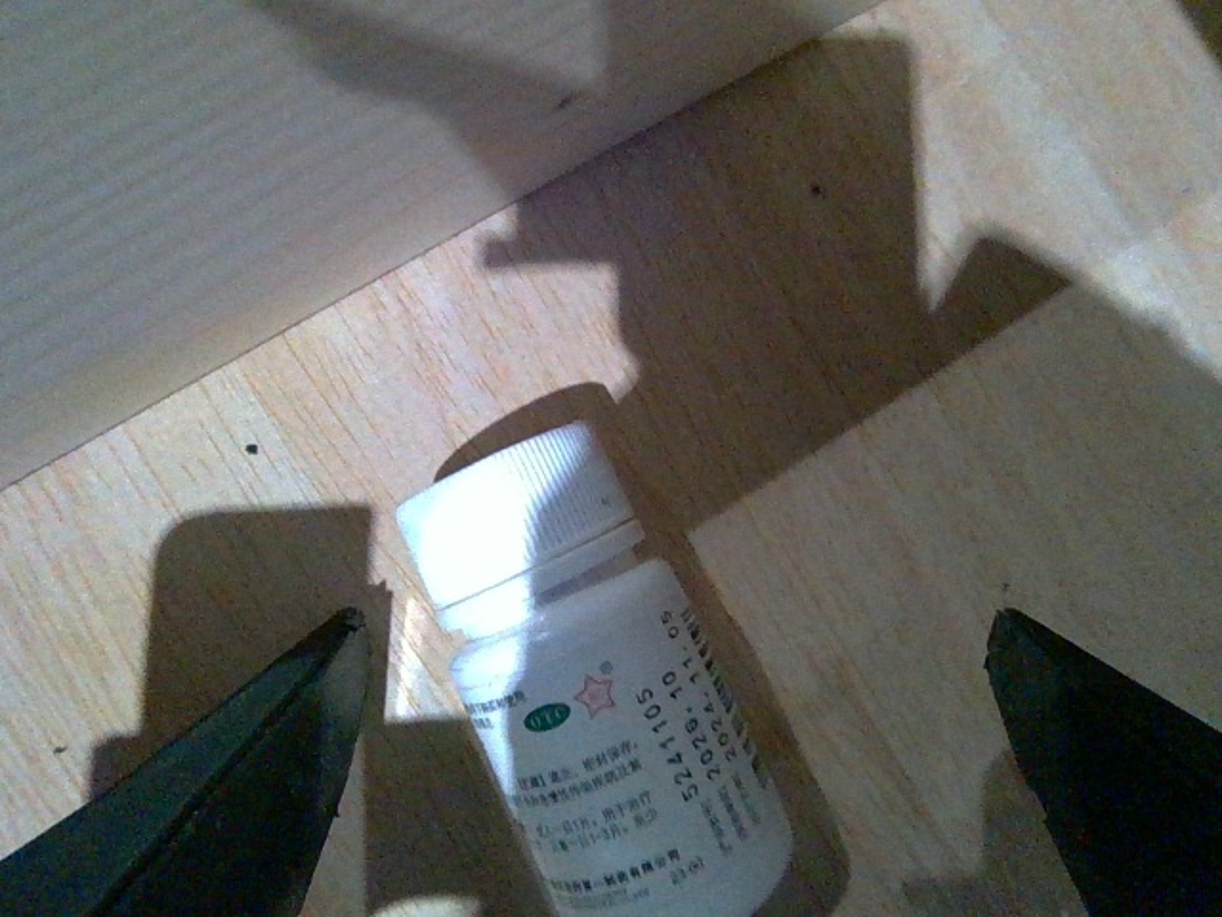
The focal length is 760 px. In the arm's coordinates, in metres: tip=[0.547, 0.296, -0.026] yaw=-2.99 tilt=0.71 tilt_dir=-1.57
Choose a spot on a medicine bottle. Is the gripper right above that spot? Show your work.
Medicine bottle: pixel (638, 791)
Going straight down, the gripper lands at: (670, 638)
Gap right in the image ≈ -0.006 m
Gap up in the image ≈ -0.015 m
Image right, in the arm's axes = (cos(yaw), sin(yaw)) = (cos(-2.99), sin(-2.99)) = (-0.989, -0.151)
Image up, in the arm's axes = (-sin(yaw), cos(yaw)) = (0.151, -0.989)
Move = gap right × image right + gap up × image up = -0.006 × (-0.989, -0.151) + (-0.015) × (0.151, -0.989) = (0.004, 0.016) m
New position = tip + move = (0.547, 0.296) + (0.004, 0.016) = (0.551, 0.312) m
Distance to move = √(0.004² + 0.016²) = 0.016 m
Lined up (within 0.02 m)? 0.016 < 0.02, so yes
